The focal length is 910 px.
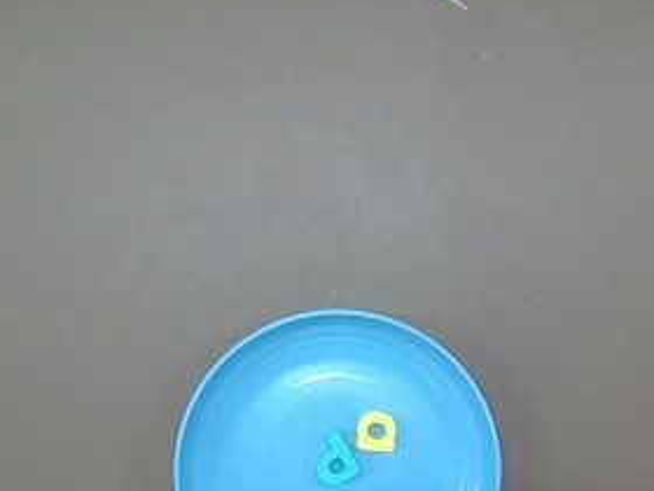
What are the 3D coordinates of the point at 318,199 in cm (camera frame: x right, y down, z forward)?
(-0.5, -2.7, 57.5)

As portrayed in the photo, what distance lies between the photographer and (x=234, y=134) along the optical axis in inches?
22.82

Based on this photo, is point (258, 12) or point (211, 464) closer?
point (211, 464)

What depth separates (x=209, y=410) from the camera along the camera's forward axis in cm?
54.9

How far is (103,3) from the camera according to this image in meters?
0.588

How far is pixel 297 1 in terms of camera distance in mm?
587

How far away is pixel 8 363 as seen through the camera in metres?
0.568

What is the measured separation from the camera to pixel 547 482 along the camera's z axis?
0.557 m

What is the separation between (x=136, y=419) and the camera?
1.850 ft

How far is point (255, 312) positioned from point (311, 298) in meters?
0.036

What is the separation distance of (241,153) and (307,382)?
14.8cm

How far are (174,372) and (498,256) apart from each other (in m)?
0.217

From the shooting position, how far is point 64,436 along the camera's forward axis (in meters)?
0.564

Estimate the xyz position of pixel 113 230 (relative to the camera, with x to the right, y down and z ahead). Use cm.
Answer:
(-13.3, -0.8, 57.5)

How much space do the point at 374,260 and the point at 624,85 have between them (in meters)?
0.193

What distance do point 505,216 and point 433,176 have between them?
0.052 m

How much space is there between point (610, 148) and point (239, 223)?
23.9 centimetres

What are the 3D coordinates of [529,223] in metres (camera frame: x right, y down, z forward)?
(0.128, -0.013, 0.572)

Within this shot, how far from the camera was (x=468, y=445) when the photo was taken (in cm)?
54.9
